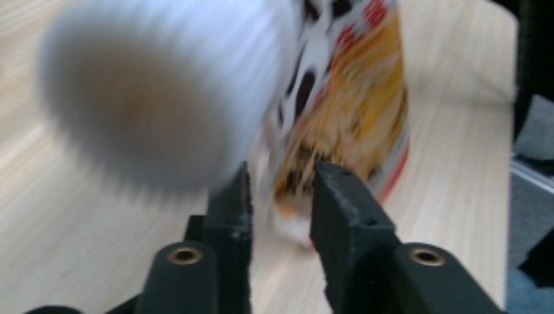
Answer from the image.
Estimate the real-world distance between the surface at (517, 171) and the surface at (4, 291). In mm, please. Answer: 1406 mm
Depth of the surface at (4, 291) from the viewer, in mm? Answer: 129 mm
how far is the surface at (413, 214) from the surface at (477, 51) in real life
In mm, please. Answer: 201 mm
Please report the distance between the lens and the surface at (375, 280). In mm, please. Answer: 79 mm
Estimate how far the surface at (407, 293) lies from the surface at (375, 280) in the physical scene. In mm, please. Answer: 14 mm
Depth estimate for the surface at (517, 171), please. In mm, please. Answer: 1258 mm
